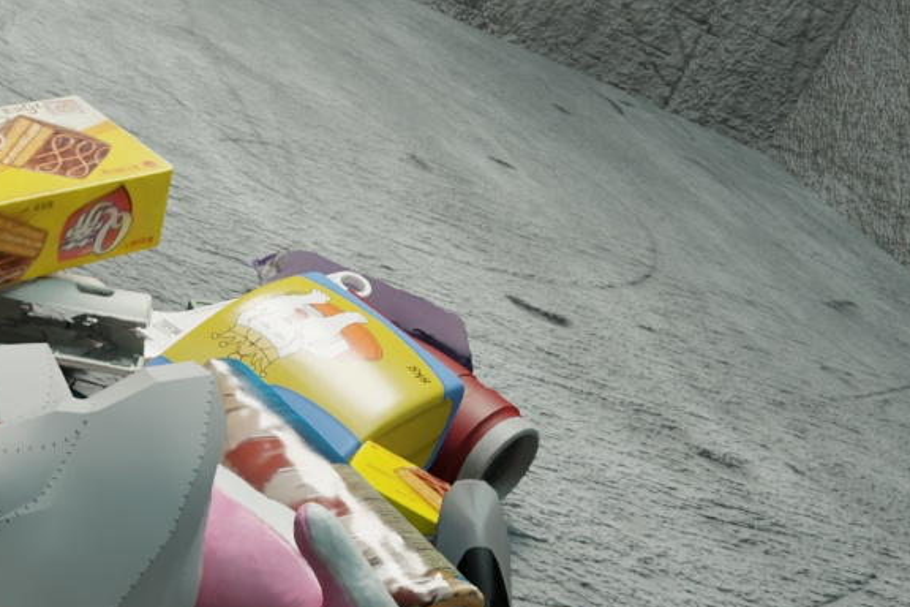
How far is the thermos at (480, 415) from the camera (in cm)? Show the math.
Opposite edges: (367, 283), (512, 492)
True size parallel to the image plane: about 19.8 cm
Size in the image = sqrt((512 - 367)^2 + (492 - 283)^2) = 254 px
Focal length: about 1450 px
Distance from the camera = focal length * true size / size in the image = 1450 * 19.8 / 254 = 113.0 cm
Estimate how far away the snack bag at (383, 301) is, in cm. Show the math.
Opposite edges: (257, 258), (472, 350)
True size parallel to the image plane: about 20.1 cm
Size in the image = sqrt((472 - 257)^2 + (350 - 258)^2) = 234 px
Distance from the camera = focal length * true size / size in the image = 1450 * 20.1 / 234 = 124.6 cm
